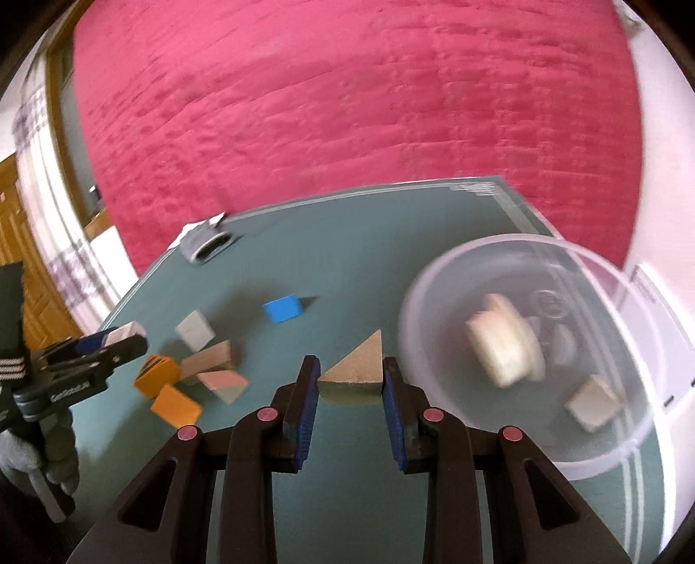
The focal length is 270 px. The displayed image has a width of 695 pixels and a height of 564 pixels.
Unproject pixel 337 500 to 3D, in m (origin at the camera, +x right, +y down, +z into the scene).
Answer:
(-0.006, 0.123, 0.125)

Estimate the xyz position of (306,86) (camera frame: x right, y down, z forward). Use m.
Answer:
(-0.082, -0.409, 0.408)

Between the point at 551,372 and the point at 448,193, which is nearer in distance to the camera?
the point at 551,372

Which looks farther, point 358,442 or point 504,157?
point 504,157

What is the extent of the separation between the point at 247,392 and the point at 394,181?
47.8 centimetres

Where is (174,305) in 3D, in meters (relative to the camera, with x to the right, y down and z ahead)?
(-0.261, 0.017, 0.342)

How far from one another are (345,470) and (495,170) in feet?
1.871

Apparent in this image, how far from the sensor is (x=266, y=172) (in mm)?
536

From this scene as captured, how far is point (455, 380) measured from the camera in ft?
0.552

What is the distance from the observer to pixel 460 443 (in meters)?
0.063

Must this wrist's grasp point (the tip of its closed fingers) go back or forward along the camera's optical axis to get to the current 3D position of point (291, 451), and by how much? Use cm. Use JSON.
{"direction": "back", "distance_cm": 6.1}

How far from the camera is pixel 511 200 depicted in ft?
1.173

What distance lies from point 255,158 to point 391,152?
296 millimetres

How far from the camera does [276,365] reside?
0.220 meters

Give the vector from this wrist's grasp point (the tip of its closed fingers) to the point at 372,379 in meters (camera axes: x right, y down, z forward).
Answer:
(0.009, 0.000, -0.019)

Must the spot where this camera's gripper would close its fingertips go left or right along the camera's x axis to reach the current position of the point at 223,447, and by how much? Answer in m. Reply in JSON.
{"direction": "left", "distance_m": 0.040}

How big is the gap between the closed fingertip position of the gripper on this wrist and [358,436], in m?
0.063

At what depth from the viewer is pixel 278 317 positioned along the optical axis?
257 millimetres

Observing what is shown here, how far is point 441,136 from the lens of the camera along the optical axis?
0.438m

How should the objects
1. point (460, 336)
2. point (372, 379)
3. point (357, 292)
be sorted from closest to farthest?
point (372, 379)
point (460, 336)
point (357, 292)

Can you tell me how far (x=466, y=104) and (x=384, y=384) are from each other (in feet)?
1.746

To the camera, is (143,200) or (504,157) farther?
(143,200)

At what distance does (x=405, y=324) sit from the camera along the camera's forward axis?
0.181 m

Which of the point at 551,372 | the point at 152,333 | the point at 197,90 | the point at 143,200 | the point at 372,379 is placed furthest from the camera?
the point at 143,200

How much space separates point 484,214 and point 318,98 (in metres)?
0.383

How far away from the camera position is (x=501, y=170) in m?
0.448

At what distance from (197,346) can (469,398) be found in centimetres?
26.0
